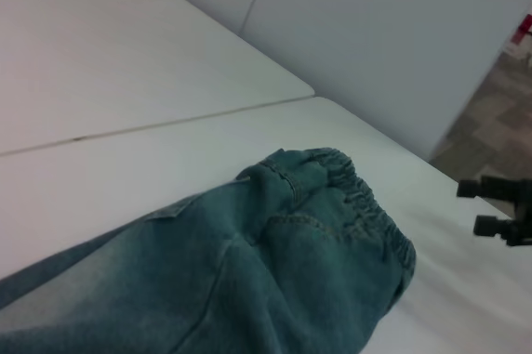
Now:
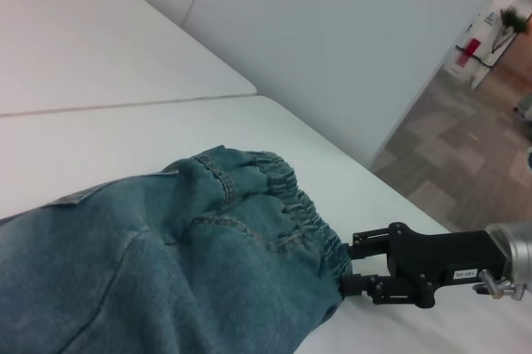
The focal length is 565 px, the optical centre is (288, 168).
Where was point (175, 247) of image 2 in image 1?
[256, 247]
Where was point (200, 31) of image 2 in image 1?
[257, 37]
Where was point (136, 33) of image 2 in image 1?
[199, 46]
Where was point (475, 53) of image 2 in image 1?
[531, 29]
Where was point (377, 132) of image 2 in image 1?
[436, 124]
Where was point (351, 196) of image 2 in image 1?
[414, 189]
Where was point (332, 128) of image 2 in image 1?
[390, 123]
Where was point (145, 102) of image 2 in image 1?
[216, 112]
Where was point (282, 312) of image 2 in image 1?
[361, 303]
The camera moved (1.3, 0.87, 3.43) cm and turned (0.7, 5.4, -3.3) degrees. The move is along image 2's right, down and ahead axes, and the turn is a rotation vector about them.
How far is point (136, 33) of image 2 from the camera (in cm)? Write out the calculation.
Match in image 1: (199, 46)
Lens distortion: small
Corrected for the turn = (199, 46) rotated by (-0.7, -5.4, 3.3) degrees = (151, 44)
Disparity in x = 151 - 136 = 15 px
Pixels from centre = 151 - 288 = -137 px
Depth = (focal length * move right - pixels from centre * move ahead) / disparity = (565 * 1.3 - (-137) * 3.43) / 15 = (734.5 - (-469.91)) / 15 = 1204.41 / 15 = 80.3 cm
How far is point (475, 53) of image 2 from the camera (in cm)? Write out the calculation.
Match in image 1: (531, 29)
Lens distortion: small
Corrected for the turn = (531, 29) rotated by (-0.7, -5.4, 3.3) degrees = (477, 53)
Disparity in x = 477 - 475 = 2 px, too small to triangulate
Depth by eye ~ 586.4 cm
